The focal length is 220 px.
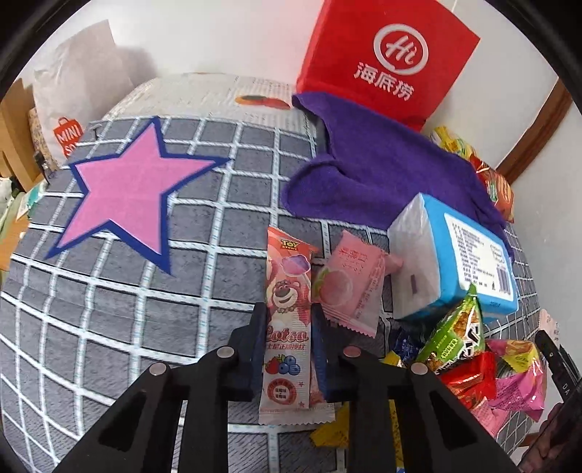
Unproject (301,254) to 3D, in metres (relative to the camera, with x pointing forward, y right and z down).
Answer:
(0.135, 0.009, 0.001)

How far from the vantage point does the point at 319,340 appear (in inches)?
3.51

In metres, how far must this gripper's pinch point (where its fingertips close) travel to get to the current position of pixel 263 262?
0.039

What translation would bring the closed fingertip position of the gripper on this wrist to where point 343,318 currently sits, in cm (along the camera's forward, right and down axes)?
(0.4, 3.6, 0.7)

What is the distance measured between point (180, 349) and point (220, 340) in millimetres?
25

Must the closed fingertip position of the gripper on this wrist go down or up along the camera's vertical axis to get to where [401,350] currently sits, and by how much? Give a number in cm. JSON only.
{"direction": "down", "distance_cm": 3.3}

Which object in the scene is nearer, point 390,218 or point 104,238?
point 104,238

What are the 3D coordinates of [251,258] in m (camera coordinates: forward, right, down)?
(0.152, -0.024, 0.004)

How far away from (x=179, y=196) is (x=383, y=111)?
0.323m

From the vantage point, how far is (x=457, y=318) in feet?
0.325

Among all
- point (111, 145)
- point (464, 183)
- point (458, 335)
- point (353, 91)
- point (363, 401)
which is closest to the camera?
point (363, 401)

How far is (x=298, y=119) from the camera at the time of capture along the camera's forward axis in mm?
263

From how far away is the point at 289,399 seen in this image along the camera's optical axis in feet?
0.302

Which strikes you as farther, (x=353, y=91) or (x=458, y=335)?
(x=353, y=91)

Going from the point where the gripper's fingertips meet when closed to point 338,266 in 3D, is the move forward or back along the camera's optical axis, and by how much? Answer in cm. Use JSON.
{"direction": "forward", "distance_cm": 1.9}

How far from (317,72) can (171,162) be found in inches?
9.37

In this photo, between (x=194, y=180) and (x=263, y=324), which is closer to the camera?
(x=263, y=324)

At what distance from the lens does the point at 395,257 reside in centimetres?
16.1

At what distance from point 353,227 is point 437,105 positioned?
0.300 m

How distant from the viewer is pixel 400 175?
0.251m

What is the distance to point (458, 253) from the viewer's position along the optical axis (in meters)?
0.127

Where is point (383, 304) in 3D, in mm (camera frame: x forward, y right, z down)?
(161, 76, 41)

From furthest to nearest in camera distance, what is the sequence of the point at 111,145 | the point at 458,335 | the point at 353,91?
1. the point at 353,91
2. the point at 111,145
3. the point at 458,335

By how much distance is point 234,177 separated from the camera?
18.3cm

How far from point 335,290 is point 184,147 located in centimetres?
19.0

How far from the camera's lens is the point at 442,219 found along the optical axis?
137 millimetres

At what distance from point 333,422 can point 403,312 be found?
0.303 ft
